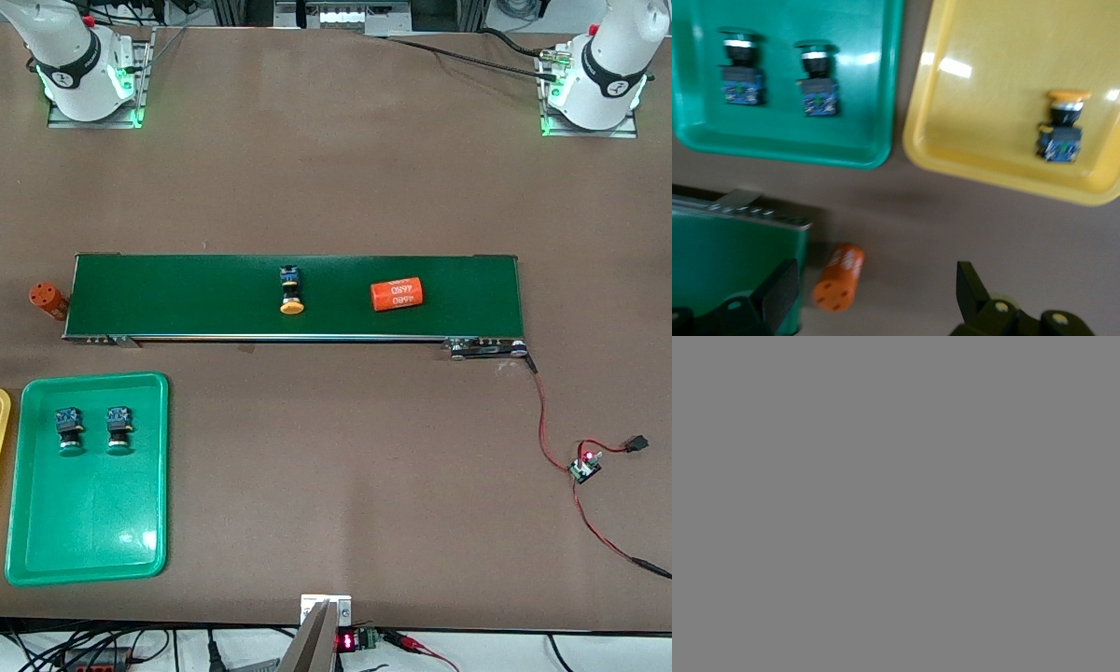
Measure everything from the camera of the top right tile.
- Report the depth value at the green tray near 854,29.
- Roughly 11.7 inches.
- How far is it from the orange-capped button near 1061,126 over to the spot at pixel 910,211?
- Roughly 8.0 inches.
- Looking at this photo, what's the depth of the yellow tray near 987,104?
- Roughly 12.4 inches.
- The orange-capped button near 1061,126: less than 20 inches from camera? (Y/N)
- Y.
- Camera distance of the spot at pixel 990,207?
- Roughly 13.8 inches.
